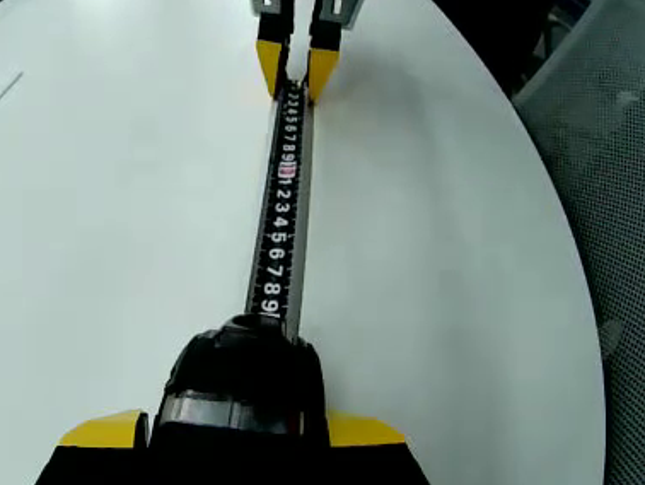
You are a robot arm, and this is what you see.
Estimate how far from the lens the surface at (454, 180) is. Estimated at 250 mm.
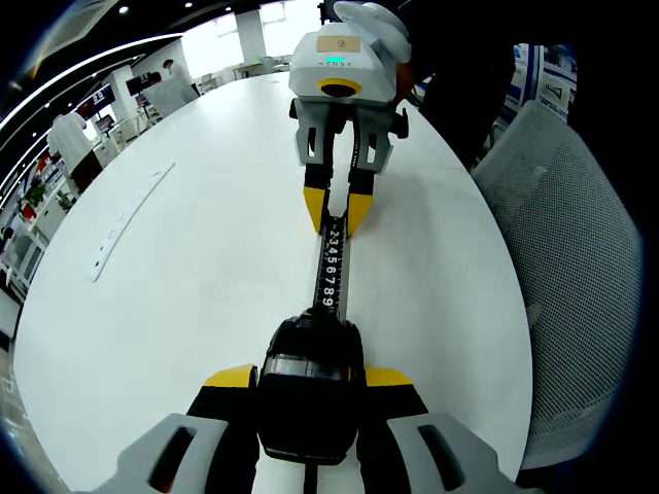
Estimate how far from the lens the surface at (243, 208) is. Estimated at 258 mm.
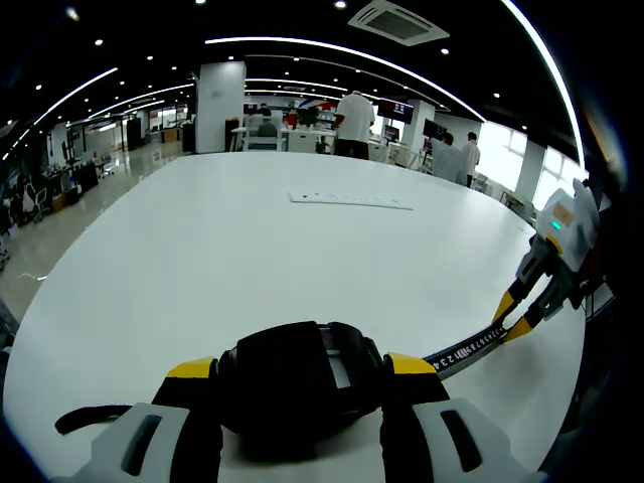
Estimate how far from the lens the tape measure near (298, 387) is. Estimated at 64 mm.
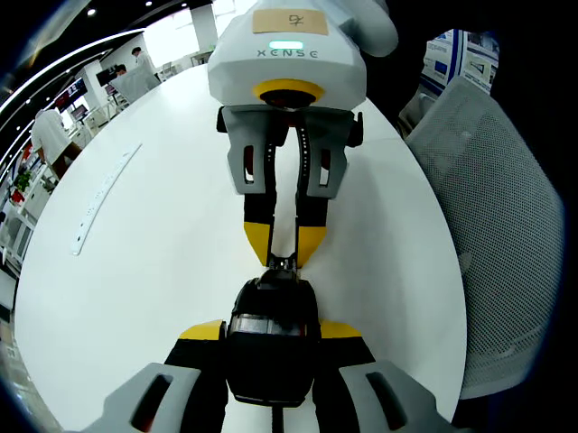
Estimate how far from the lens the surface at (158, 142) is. Estimated at 338 mm.
